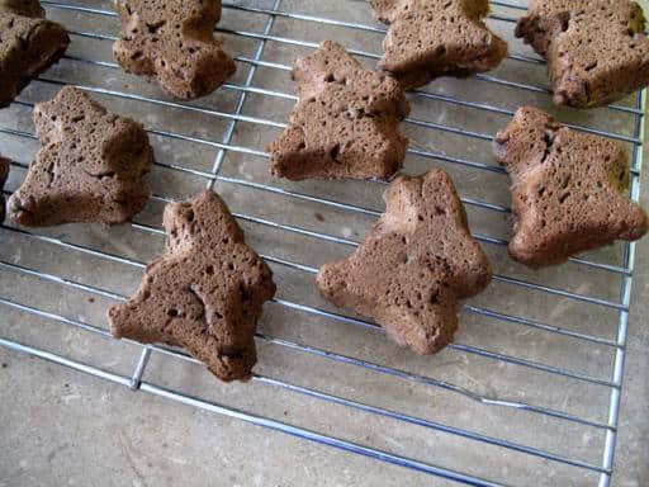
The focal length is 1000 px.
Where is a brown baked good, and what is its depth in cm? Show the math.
Position in the image: (202, 289)
Edge pixels: (199, 358), (207, 190)
Apparent size = √((207 - 199)² + (358 - 190)²) = 168 px
Actual size ≈ 6.3 cm
Distance from the camera = focal length × actual size / apparent size = 1000 × 6.3 / 168 = 37.5 cm
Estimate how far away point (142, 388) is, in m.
0.383
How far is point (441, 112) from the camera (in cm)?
43.3
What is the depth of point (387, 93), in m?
0.401
